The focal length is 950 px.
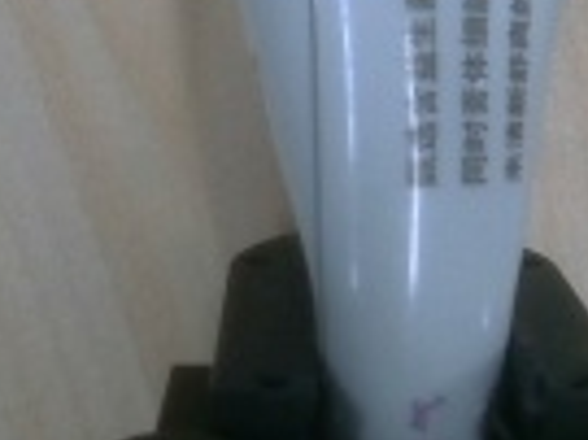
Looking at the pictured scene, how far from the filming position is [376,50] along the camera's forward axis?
0.064 metres

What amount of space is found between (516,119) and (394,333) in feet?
0.059

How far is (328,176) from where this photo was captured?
6.8cm

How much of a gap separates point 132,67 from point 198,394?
4.1cm

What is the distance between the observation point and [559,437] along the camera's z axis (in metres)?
0.070

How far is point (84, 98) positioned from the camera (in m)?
0.105

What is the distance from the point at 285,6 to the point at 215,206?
0.046 meters

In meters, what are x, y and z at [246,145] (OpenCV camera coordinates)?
(-0.005, -0.008, 0.107)

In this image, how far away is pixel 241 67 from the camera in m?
0.105

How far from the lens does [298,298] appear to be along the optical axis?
83mm

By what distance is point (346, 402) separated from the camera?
0.244 feet

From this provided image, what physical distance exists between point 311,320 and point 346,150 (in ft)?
0.060

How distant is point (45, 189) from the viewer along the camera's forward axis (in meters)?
0.107

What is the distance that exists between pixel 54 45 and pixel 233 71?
0.019m

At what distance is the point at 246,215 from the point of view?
0.360 ft

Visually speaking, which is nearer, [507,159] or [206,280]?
[507,159]

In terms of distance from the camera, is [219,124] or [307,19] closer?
[307,19]

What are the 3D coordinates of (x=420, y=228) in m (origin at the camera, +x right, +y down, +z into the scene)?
(0.009, 0.001, 0.068)

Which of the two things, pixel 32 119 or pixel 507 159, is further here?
pixel 32 119

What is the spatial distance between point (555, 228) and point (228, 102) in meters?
0.041

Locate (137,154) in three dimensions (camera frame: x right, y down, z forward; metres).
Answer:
(-0.018, -0.007, 0.107)
